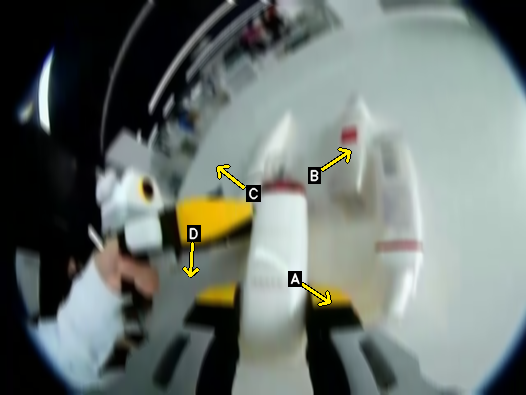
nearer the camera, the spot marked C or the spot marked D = The spot marked D
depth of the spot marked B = 11.7 cm
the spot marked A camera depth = 7.9 cm
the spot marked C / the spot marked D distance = 25.0 cm
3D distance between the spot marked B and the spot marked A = 10.2 cm
